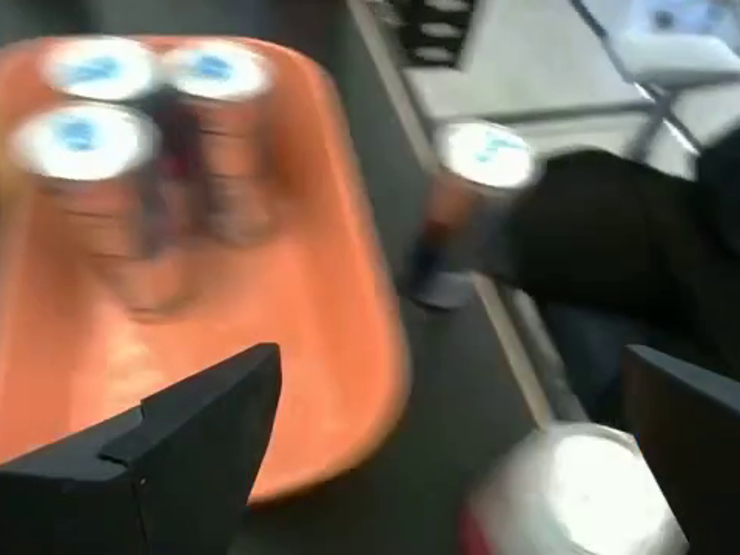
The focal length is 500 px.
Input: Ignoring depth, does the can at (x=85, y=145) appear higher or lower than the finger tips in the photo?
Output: Higher
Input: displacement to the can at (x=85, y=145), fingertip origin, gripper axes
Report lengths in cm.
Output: 15.8 centimeters to the left; 3.6 centimeters up; 14.0 centimeters forward
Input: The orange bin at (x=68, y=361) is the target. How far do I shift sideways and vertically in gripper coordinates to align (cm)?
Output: 21.0 centimeters to the left; 9.0 centimeters down
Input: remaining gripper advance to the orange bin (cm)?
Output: Approximately 16.3 centimeters
